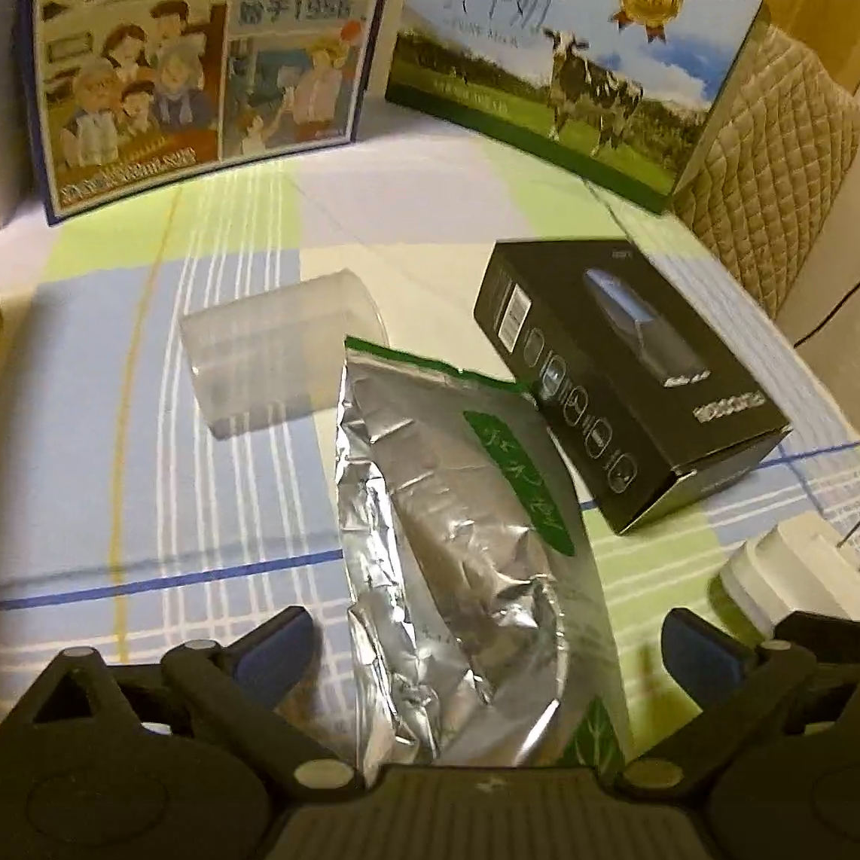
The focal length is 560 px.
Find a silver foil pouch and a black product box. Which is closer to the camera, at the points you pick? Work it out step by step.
Silver foil pouch: pixel (486, 654), depth ≈ 12.1 cm
Black product box: pixel (640, 392), depth ≈ 19.0 cm
Comparison: 12.1 < 19.0
Closer to the camera: silver foil pouch
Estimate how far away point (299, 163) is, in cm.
31.9
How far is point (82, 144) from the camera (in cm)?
20.8
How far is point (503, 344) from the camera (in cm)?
24.3
